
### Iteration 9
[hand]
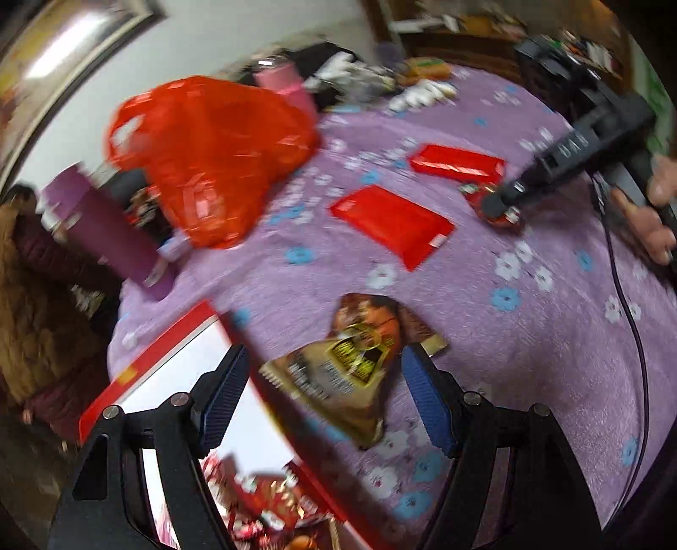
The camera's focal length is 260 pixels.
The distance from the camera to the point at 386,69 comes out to 38.1 centimetres.
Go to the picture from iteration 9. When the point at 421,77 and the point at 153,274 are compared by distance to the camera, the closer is the point at 153,274.

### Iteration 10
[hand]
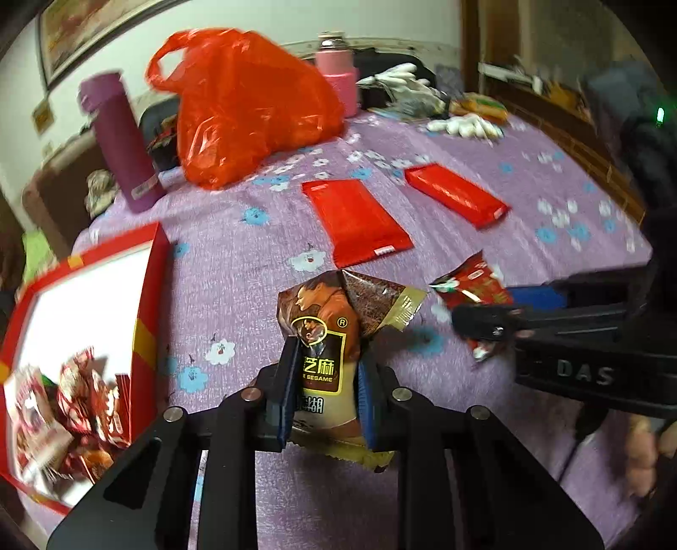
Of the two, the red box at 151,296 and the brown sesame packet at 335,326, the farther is the red box.
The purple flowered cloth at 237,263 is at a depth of 20.4 centimetres.
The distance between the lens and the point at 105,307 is 17.8 centimetres.
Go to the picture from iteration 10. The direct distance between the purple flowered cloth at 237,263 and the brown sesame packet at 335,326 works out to 13.1 centimetres.
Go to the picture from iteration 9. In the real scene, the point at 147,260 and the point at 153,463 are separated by 23.8 centimetres, point to point.
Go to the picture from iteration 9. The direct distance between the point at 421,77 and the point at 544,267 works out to 48.3 centimetres.
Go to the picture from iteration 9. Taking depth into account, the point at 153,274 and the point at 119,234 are 7.0 centimetres apart.
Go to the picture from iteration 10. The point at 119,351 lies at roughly 15.0 centimetres from the camera.
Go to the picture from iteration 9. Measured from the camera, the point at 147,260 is 27.3 centimetres away.
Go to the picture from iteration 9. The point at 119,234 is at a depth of 23.4 centimetres.
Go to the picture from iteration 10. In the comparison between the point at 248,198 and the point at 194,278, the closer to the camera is the point at 194,278.
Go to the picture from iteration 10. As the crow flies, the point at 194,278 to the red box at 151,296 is 4.2 centimetres.
